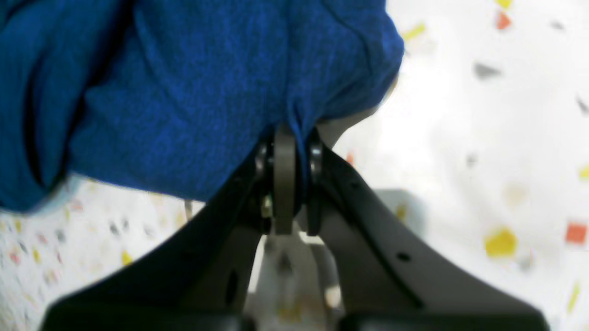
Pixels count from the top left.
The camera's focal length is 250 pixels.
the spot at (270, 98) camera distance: 11.5 cm
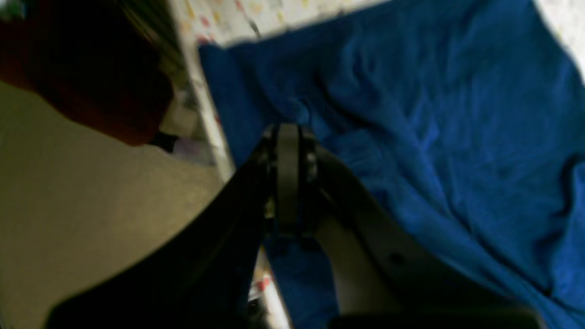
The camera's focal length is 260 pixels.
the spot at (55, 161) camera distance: 119.1 cm
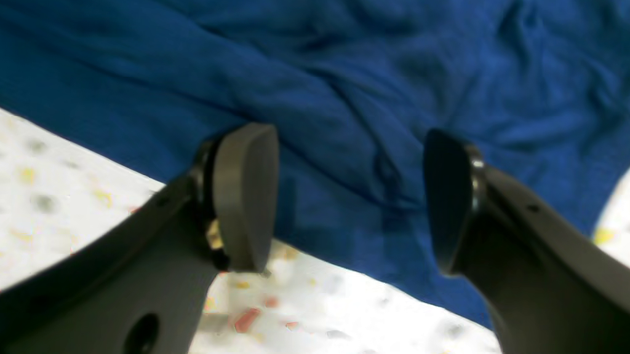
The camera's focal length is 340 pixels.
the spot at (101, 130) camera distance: 23.0 cm
